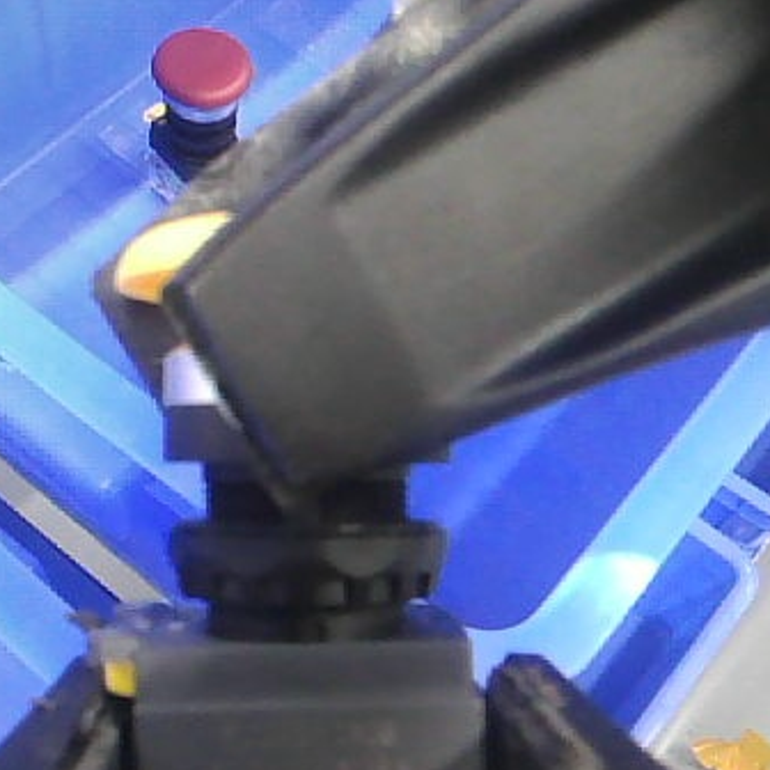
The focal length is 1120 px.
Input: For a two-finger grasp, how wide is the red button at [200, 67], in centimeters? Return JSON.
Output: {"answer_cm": 4}
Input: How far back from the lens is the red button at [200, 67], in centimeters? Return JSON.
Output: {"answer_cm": 42}
